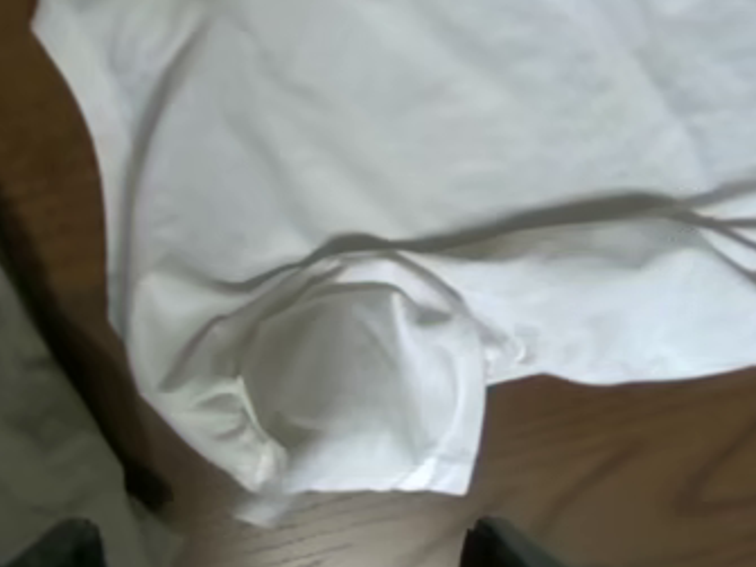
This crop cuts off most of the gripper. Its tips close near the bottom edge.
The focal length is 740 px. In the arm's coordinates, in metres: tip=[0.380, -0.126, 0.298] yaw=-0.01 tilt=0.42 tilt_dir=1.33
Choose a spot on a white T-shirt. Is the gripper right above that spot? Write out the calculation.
White T-shirt: at (563, 132)
Going straight down, the gripper lands at: (222, 331)
Gap right in the image ≈ 0.188 m
Gap up in the image ≈ 0.113 m
Image right, in the arm's axes = (cos(yaw), sin(yaw)) = (cos(-0.01), sin(-0.01)) = (1.000, -0.010)
Image up, in the arm's axes = (-sin(yaw), cos(yaw)) = (0.010, 1.000)
Move = gap right * image right + gap up * image up = 0.188 * (1.000, -0.010) + 0.113 * (0.010, 1.000) = (0.189, 0.111) m
New position = tip + move = (0.380, -0.126) + (0.189, 0.111) = (0.569, -0.015) m
Distance to move = sqrt(0.189^2 + 0.111^2) = 0.219 m
Lined up (within 0.02 m)? 0.219 >= 0.02, so no
